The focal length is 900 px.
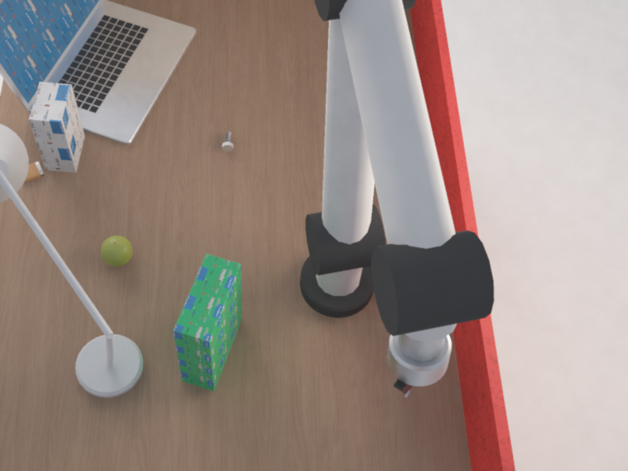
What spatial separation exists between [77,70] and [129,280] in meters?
0.536

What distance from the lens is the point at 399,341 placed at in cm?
119.4

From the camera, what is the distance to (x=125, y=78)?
196.5 centimetres

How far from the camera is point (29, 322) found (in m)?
1.667

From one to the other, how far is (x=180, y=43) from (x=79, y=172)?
39.7 centimetres

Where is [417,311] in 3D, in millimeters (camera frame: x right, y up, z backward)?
(120, -88, -1042)

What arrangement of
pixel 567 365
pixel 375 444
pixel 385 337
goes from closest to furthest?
pixel 375 444 < pixel 385 337 < pixel 567 365

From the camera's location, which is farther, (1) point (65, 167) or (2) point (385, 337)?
(1) point (65, 167)

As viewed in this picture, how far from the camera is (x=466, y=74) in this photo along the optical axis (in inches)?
113.30

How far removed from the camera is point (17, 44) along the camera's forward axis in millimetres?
1848

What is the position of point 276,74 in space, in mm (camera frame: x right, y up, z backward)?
(-84, 360, -2012)

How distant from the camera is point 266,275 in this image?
5.735 ft

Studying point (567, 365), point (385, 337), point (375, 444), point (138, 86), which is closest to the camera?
point (375, 444)

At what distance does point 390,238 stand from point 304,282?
0.629 m

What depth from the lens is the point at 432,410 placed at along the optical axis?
64.04 inches

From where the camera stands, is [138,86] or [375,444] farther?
[138,86]

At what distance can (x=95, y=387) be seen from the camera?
62.66 inches

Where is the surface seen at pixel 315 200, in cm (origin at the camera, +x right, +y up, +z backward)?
(0.2, 7.2, -184.5)

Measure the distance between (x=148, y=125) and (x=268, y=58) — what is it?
323mm

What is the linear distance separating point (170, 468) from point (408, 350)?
57.9 centimetres

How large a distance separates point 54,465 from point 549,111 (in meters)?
1.916

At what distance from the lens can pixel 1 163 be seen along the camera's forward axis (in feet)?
4.827
